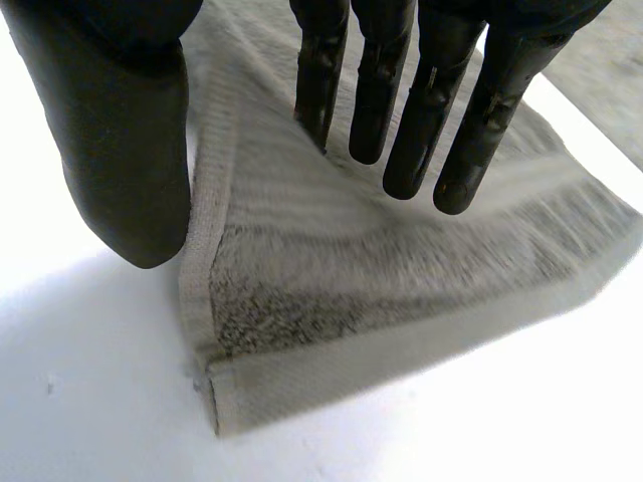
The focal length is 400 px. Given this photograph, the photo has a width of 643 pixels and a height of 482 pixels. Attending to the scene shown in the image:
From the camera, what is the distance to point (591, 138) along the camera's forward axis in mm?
497

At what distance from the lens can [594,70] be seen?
0.516 m

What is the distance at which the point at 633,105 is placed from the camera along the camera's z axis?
500 millimetres

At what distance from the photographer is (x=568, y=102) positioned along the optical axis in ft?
1.750

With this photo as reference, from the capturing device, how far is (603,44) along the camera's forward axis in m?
0.502

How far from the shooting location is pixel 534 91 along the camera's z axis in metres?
0.494

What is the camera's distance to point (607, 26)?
0.494m

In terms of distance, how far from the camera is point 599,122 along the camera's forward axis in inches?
20.78

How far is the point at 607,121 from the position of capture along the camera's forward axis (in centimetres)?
52.2
